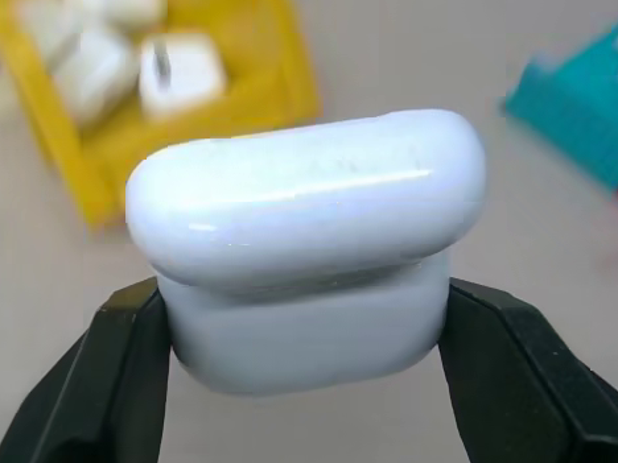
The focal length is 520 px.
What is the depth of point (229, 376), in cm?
8.8
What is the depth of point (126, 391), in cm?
6.6
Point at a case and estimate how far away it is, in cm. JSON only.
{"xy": [305, 246], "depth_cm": 7.0}
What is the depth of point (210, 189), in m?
0.07
